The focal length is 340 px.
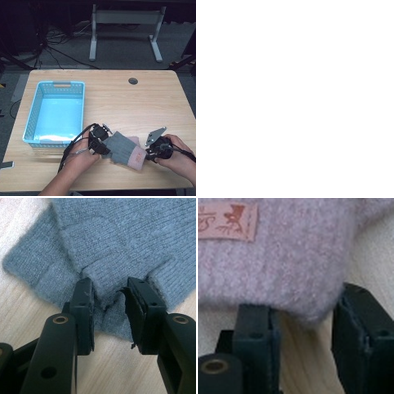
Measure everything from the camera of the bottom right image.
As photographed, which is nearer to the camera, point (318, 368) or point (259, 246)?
point (259, 246)

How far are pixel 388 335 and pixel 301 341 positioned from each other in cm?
5.1

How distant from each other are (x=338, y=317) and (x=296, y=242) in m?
0.025

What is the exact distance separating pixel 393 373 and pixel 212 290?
5.4 centimetres

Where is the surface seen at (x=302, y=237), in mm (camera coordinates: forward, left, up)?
(98, -2, 17)

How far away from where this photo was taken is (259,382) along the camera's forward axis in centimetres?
7.4

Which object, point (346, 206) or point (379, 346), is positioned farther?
point (346, 206)

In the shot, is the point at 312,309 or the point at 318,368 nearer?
the point at 312,309

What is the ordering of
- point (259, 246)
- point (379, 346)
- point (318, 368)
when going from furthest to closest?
point (318, 368)
point (259, 246)
point (379, 346)

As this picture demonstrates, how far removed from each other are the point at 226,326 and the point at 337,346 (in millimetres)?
44

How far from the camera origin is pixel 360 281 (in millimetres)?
124

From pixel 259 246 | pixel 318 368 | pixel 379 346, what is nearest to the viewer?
pixel 379 346

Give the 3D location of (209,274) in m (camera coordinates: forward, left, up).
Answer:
(0.098, 0.025, 0.006)

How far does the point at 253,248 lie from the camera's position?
0.321ft

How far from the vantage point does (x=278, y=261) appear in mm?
98

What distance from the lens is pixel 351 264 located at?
124mm

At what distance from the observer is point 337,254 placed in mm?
101

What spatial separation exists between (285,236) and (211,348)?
0.049 m

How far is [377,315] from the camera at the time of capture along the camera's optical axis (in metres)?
0.081

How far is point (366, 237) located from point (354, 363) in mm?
60

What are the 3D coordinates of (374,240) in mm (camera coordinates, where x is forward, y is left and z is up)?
(125, -28, 20)

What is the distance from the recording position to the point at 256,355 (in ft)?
0.238

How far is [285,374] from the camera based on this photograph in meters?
0.120
